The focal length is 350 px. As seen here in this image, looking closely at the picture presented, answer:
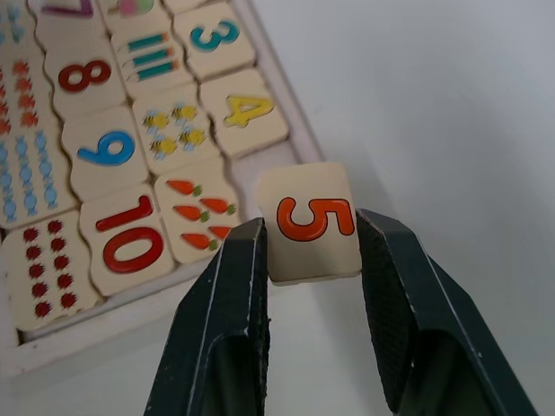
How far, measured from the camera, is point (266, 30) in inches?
6.26

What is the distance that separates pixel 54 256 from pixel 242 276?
91mm

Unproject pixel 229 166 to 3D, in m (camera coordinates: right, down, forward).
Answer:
(-0.019, -0.016, 0.138)

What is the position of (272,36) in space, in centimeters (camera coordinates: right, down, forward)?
(-0.2, -7.8, 15.8)

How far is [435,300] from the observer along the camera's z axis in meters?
0.064

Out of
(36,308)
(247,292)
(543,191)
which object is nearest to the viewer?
(247,292)

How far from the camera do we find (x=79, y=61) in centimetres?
14.8

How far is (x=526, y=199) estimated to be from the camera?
0.142 metres

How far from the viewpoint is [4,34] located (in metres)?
0.151

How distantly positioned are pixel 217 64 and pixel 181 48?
18mm

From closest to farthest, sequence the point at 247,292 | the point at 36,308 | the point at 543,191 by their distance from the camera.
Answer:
1. the point at 247,292
2. the point at 36,308
3. the point at 543,191

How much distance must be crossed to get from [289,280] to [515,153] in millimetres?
119

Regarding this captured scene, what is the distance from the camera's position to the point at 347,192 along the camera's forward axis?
0.331 ft

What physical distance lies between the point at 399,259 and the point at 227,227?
73mm

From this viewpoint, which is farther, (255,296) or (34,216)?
(34,216)

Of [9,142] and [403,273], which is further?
[9,142]

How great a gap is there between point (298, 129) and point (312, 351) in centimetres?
8.5

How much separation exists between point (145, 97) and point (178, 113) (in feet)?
0.052

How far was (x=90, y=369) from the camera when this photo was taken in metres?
0.119

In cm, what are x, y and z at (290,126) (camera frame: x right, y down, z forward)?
(0.5, -3.4, 14.5)

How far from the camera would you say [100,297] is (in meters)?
0.123

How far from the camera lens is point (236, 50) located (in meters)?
0.153
